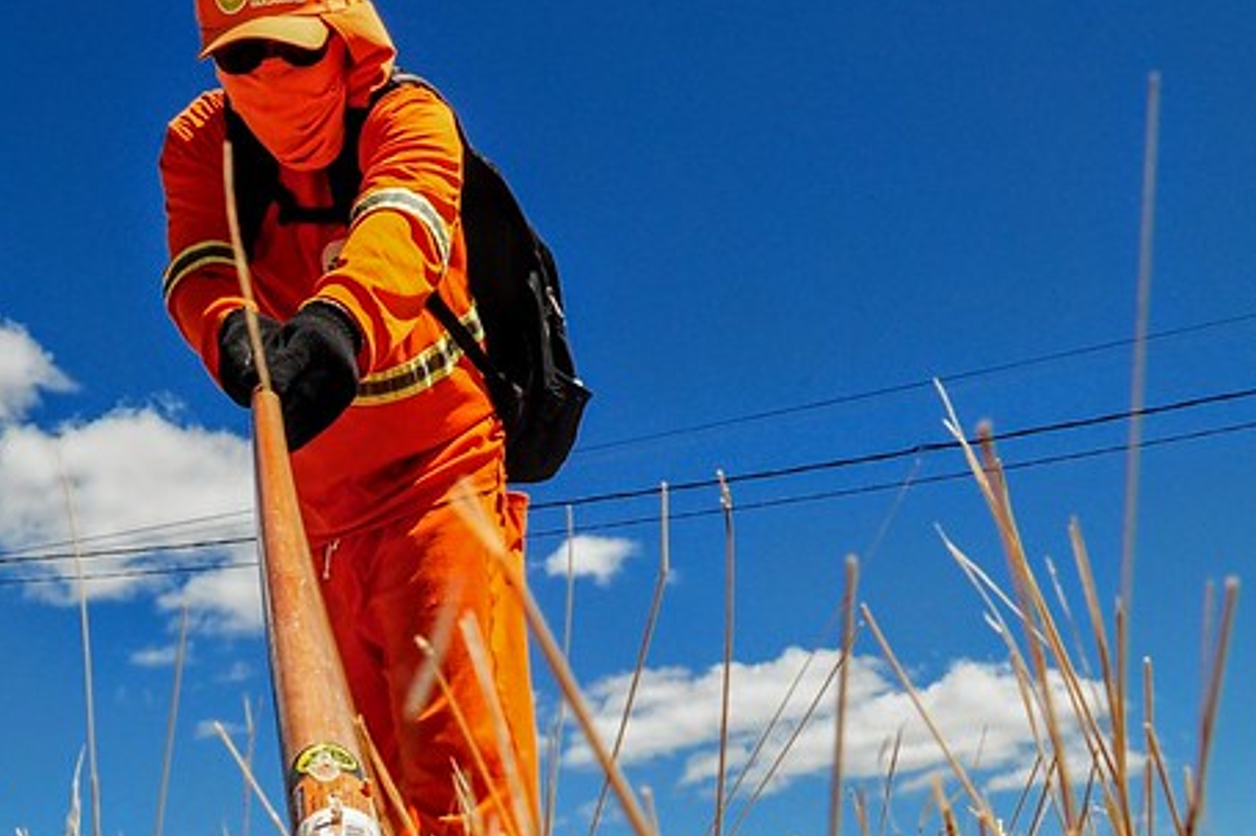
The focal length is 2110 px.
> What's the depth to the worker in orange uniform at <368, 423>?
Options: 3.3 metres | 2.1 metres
3.3 metres
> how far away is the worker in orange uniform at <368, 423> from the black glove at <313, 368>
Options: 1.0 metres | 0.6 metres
0.6 metres
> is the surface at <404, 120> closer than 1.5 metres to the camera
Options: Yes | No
No
